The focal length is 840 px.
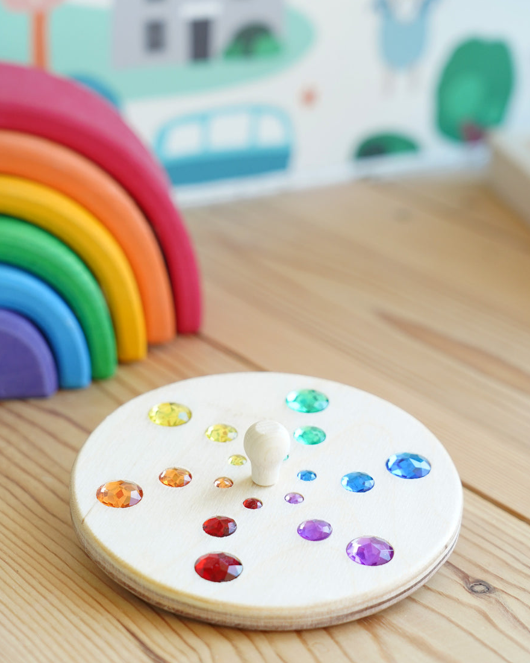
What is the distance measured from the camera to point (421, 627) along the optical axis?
1.31 ft

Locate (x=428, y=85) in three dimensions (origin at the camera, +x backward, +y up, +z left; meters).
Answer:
(-1.02, 0.30, -0.20)

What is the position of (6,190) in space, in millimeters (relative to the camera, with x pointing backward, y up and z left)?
(-554, 93, 171)

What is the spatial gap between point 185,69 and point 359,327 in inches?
13.9

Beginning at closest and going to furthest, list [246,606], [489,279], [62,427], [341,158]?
[246,606]
[62,427]
[489,279]
[341,158]

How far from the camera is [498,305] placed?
0.74 m

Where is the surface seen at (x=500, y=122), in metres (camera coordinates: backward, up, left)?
(-1.10, 0.27, -0.31)

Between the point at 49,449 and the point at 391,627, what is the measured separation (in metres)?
0.24

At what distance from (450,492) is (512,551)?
0.05 m

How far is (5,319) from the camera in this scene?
21.9 inches

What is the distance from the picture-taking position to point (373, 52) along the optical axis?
961 mm

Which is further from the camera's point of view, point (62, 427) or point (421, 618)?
point (62, 427)

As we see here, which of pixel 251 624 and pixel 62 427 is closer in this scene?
pixel 251 624

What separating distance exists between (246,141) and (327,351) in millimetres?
357

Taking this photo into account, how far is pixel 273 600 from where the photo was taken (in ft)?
1.25

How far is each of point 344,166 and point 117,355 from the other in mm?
478

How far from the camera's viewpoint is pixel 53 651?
38 cm

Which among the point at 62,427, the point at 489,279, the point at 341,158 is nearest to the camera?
the point at 62,427

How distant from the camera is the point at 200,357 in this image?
639mm

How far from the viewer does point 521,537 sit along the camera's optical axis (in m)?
0.47

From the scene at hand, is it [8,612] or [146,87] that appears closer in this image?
[8,612]

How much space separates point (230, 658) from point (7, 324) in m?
0.28

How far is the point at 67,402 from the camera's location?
583 mm
